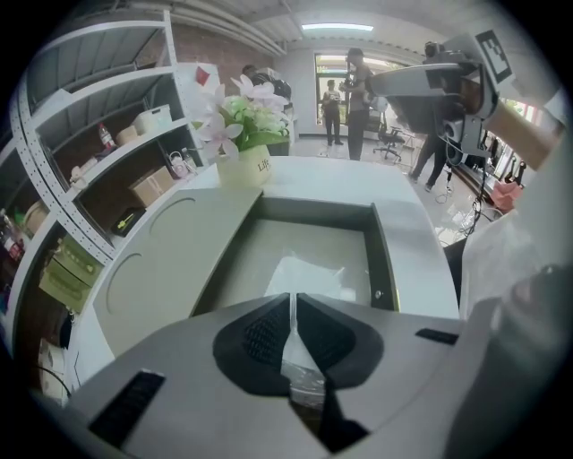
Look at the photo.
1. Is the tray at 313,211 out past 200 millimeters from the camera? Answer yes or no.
No.
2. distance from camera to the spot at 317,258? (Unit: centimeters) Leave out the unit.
15.0
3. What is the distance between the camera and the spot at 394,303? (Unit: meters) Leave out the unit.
0.078
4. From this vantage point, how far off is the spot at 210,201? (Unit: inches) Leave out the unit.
6.6
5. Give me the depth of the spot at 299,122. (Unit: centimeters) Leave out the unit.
293.3
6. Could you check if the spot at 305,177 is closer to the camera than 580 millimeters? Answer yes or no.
Yes.
